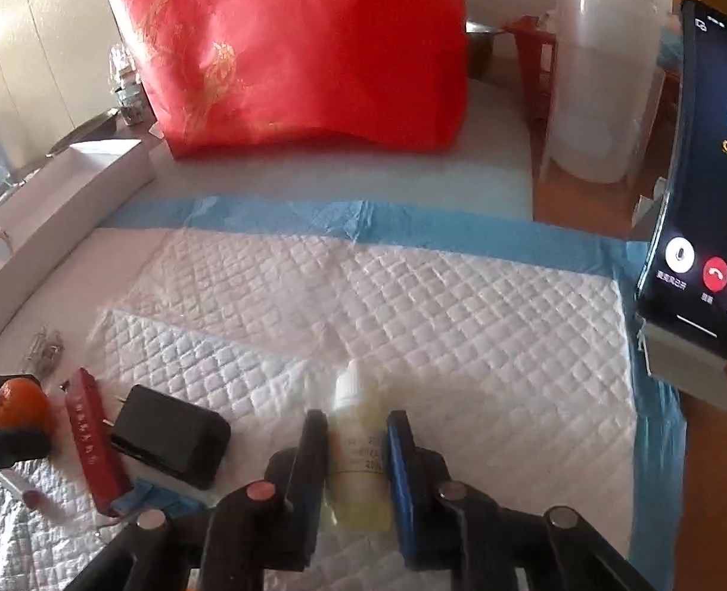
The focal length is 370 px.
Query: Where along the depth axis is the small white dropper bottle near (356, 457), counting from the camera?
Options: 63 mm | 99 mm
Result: 99 mm
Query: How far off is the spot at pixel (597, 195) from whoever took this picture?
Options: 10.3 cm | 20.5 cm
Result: 20.5 cm
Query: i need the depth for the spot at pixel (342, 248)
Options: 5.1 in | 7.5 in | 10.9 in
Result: 7.5 in
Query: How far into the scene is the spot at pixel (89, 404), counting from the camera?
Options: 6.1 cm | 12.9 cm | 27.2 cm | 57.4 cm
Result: 12.9 cm
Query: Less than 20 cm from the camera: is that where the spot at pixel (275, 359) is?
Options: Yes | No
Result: Yes
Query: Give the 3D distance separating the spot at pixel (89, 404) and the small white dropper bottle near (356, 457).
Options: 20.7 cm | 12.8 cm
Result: 12.8 cm
